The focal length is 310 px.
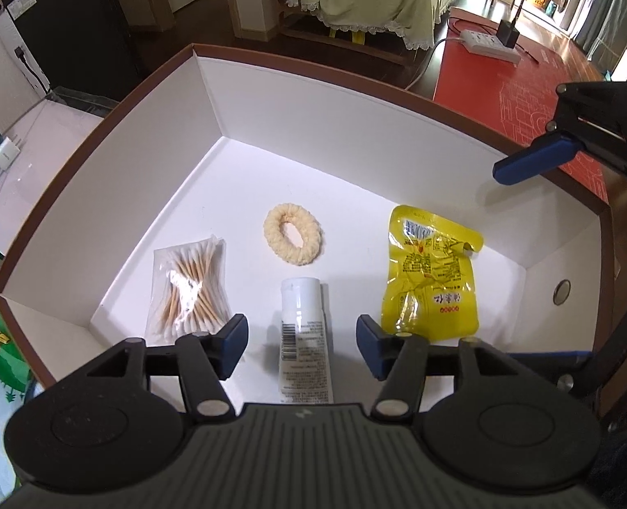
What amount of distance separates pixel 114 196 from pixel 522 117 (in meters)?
0.648

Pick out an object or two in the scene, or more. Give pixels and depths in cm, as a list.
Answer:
- white tube (304, 337): 19.7 cm
- red mat (513, 80): 49.2 cm
- cream scrunchie (293, 240): 24.9 cm
- yellow packet (431, 281): 22.3 cm

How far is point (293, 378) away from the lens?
19.2 centimetres

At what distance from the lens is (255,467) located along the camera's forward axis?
0.042 metres

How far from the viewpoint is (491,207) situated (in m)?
0.200

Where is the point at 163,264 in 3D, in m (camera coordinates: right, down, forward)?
(-0.114, 0.008, 0.214)

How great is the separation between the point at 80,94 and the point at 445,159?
585 mm

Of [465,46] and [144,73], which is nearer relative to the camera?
[465,46]

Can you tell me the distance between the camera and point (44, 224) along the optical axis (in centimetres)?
14.3

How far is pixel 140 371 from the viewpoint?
7.1 centimetres

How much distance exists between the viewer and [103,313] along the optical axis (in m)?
0.223

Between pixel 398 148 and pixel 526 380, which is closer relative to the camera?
pixel 526 380

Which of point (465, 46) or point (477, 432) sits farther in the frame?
point (465, 46)

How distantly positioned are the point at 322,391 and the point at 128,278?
0.624 ft

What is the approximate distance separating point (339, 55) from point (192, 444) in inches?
75.75

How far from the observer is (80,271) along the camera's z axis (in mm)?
191

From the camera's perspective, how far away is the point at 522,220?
19.1cm

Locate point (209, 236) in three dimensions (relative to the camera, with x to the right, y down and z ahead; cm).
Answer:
(-9.0, -1.6, 25.3)
